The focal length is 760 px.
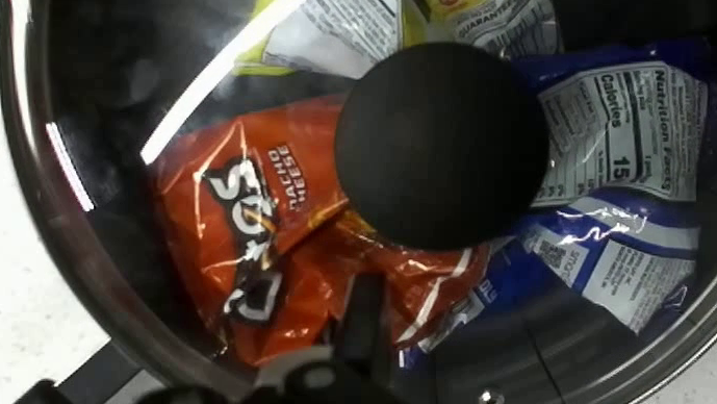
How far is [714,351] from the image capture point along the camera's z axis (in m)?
0.349

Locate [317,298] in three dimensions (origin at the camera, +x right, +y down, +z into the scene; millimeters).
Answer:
(-15, 36, 289)

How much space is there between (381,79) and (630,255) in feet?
0.395

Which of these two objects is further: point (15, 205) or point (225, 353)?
point (15, 205)

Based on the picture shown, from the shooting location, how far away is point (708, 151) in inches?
10.95

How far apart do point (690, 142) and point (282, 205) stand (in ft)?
0.495

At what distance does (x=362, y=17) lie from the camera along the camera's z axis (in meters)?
0.257

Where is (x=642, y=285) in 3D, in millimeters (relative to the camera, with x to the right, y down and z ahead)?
(107, 32, 276)

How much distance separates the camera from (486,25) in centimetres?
26.3

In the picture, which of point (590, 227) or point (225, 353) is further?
point (225, 353)

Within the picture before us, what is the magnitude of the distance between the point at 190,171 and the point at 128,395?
0.430 feet

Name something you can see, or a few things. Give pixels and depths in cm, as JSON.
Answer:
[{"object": "blue bag", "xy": [621, 241], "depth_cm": 27.0}]

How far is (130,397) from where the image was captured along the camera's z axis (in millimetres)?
365

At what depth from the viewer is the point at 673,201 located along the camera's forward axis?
0.264 meters

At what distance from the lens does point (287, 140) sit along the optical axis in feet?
0.916

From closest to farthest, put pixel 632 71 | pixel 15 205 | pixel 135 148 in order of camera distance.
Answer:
1. pixel 632 71
2. pixel 135 148
3. pixel 15 205

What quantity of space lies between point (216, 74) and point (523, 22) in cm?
11.2

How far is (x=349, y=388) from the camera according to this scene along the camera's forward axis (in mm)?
111
